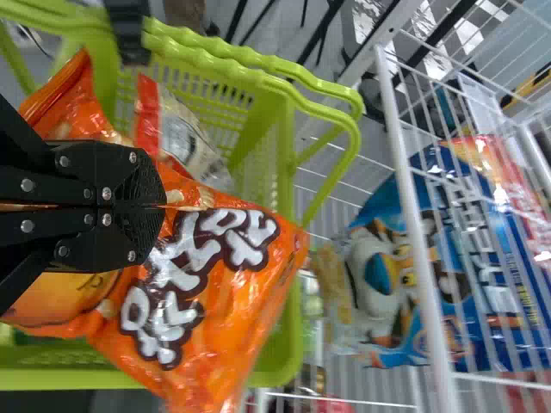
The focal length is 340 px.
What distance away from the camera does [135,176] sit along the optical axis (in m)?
0.149

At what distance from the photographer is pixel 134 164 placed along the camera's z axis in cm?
14.6

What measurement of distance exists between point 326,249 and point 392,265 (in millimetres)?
122

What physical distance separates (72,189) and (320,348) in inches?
27.93

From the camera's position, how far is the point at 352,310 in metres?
0.443

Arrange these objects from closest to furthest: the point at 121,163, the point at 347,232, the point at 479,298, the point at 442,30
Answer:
the point at 121,163 → the point at 479,298 → the point at 347,232 → the point at 442,30

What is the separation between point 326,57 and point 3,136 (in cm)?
232.7

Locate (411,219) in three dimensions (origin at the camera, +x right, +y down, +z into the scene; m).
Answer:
(0.100, 0.012, 0.255)

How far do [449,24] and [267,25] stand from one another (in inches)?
39.17

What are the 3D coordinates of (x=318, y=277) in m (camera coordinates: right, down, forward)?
(0.060, 0.113, 0.526)

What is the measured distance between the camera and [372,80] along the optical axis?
2301 mm

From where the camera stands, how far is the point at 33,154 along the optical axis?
103 mm

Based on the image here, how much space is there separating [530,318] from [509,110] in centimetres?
185.8

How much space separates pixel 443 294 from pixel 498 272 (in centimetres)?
5.9

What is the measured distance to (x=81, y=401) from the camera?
58.6 cm

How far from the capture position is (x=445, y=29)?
5.726ft

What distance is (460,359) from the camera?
34.7 centimetres

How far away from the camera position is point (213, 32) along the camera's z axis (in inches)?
70.04

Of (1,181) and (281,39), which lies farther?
(281,39)

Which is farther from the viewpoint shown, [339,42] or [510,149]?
[339,42]

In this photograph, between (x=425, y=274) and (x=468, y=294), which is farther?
(x=468, y=294)

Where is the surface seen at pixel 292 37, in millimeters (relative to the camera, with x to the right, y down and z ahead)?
(78, -1018, 2051)

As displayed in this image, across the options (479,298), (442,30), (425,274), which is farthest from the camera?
(442,30)
